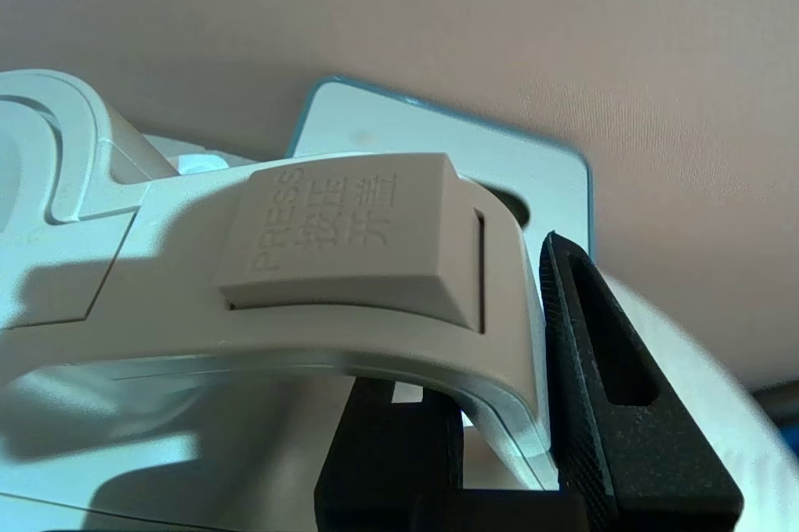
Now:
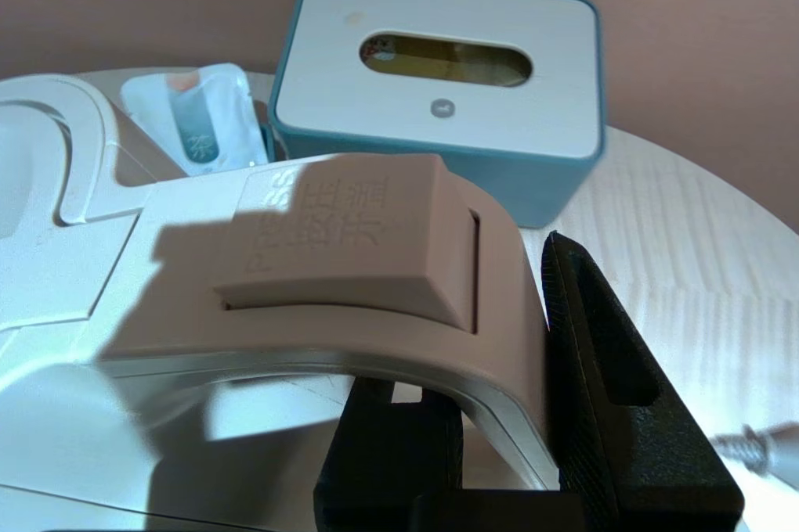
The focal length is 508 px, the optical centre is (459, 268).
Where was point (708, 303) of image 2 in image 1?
hidden
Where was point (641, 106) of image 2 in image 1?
[606, 242]
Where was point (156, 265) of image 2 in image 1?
moved
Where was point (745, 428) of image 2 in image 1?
out of view
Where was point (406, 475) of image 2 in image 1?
on the gripper
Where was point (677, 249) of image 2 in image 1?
hidden
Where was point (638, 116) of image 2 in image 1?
[601, 250]
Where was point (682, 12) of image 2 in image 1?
[660, 175]
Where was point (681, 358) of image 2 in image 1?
hidden
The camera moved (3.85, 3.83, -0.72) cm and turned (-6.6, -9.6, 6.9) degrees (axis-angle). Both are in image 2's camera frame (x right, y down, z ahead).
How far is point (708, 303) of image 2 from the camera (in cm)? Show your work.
Same point in image 1: hidden, so can't triangulate
Depth by eye ≈ 32.6 cm
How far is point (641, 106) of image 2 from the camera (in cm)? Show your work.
Same point in image 1: (606, 242)
Lens distortion: small
With the camera's turn undone = (606, 242) rotated by (6.6, 9.6, -6.9) degrees = (699, 155)
Disparity in x = 699 - 641 = 58 px
Pixels from centre = 699 - 459 = 240 px
Depth = (focal length · move right - pixels from centre · move ahead) / disparity = (508 · 3.85 - 240 · (-0.72)) / 58 = (1955.8 - (-172.8)) / 58 = 2128.6 / 58 = 36.7 cm
